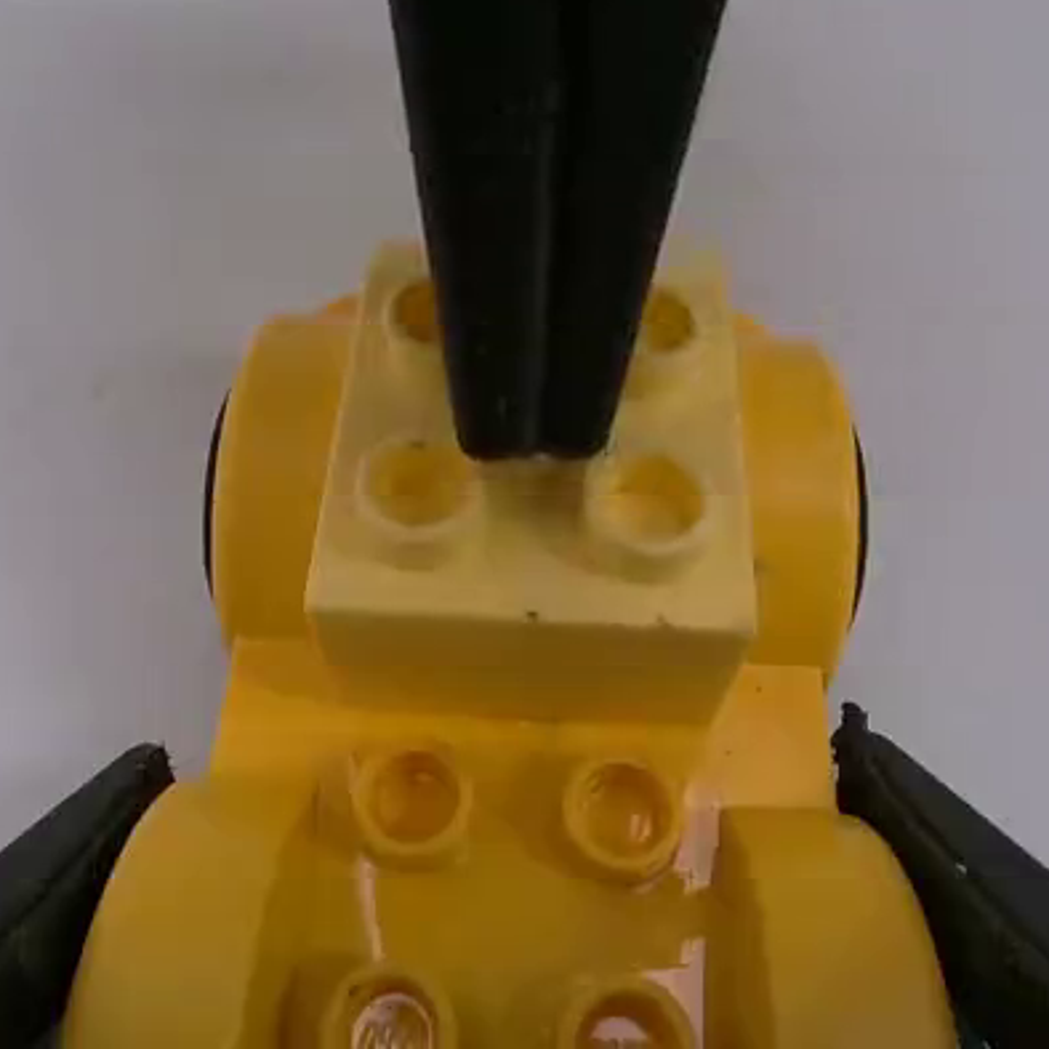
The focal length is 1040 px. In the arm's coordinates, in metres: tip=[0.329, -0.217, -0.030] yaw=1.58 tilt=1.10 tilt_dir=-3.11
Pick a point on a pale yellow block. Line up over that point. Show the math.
Pale yellow block: pixel (531, 650)
Where the gripper would land: (504, 797)
Gap right in the picture ≈ 0.004 m
Gap up in the picture ≈ 0.002 m
Picture right, in the arm's axes = (cos(yaw), sin(yaw)) = (cos(1.58), sin(1.58)) = (-0.009, 1.000)
Picture up, in the arm's axes = (-sin(yaw), cos(yaw)) = (-1.000, -0.009)
Move = gap right × picture right + gap up × picture up = 0.004 × (-0.009, 1.000) + 0.002 × (-1.000, -0.009) = (-0.002, 0.004) m
New position = tip + move = (0.329, -0.217) + (-0.002, 0.004) = (0.327, -0.213) m
Distance to move = √((-0.002)² + 0.004²) = 0.004 m
Lined up before the move (within 0.02 m)? 0.004 < 0.02, so yes
